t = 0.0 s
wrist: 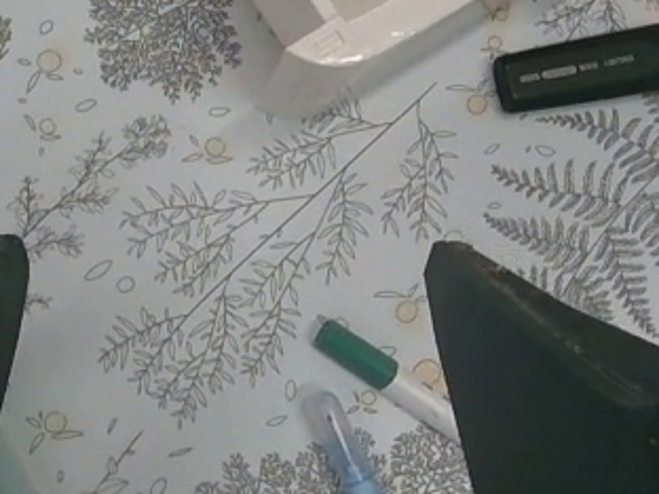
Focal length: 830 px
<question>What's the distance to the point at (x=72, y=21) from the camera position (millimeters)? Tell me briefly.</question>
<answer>The depth is 307 mm.</answer>
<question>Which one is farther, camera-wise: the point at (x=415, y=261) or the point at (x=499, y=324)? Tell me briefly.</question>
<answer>I think the point at (x=415, y=261).</answer>
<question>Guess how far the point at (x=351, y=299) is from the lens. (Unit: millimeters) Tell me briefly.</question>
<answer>Somewhere near 323 mm.</answer>
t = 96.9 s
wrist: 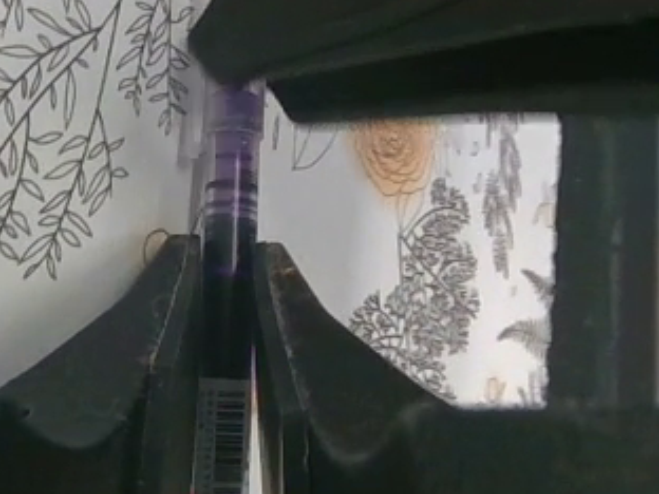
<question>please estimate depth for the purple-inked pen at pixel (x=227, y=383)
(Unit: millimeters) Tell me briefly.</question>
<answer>About 131 mm.</answer>
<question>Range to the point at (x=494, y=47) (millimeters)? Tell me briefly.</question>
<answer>Roughly 124 mm from the viewpoint.</answer>
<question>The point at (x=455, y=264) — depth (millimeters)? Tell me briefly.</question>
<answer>Roughly 241 mm from the viewpoint.</answer>
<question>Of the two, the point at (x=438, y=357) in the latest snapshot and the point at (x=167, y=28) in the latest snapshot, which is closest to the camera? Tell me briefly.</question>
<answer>The point at (x=167, y=28) in the latest snapshot, it seems.</answer>
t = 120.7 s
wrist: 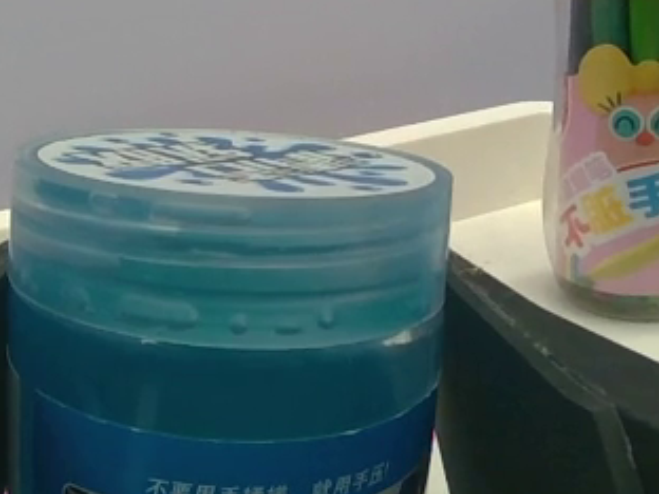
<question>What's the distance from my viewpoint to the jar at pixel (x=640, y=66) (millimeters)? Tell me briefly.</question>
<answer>222 mm.</answer>
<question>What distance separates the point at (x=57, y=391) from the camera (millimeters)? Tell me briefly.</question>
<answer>106 mm or so.</answer>
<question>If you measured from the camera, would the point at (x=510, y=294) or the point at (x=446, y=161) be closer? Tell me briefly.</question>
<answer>The point at (x=510, y=294) sits closer.</answer>
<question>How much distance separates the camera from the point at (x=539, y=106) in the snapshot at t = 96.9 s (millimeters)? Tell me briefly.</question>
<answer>129 mm from the camera.</answer>
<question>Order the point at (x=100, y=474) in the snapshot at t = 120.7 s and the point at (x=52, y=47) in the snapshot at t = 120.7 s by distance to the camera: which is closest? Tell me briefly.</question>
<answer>The point at (x=100, y=474) in the snapshot at t = 120.7 s.</answer>
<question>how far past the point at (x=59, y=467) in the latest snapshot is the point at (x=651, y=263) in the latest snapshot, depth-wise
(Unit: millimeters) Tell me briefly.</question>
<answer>Around 130 mm, I think.</answer>
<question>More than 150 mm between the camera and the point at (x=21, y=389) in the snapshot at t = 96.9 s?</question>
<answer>No</answer>
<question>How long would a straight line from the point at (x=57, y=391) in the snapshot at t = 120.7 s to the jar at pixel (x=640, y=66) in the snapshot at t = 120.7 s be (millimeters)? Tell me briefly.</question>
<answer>Estimated: 177 mm.</answer>
